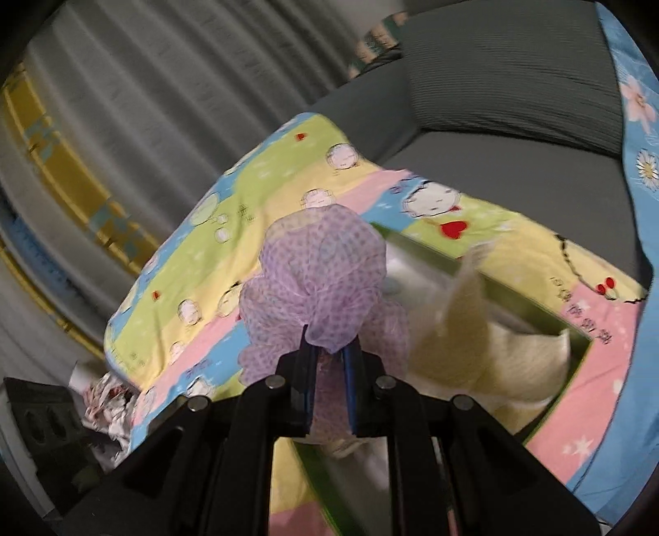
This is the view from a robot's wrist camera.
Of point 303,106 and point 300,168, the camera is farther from point 303,106.
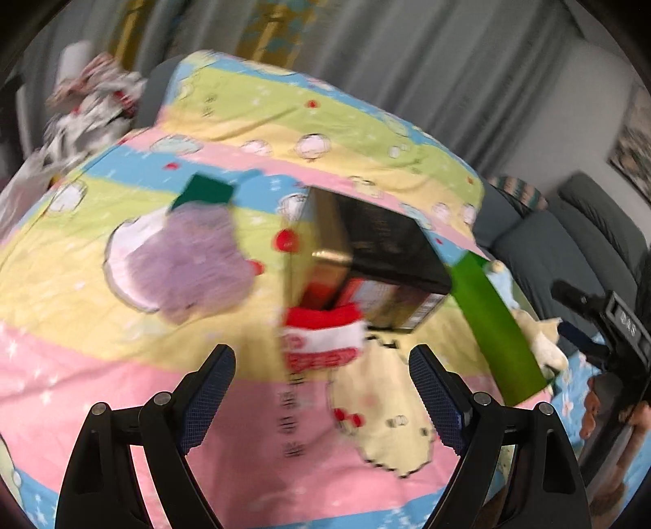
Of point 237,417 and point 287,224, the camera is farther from point 287,224.
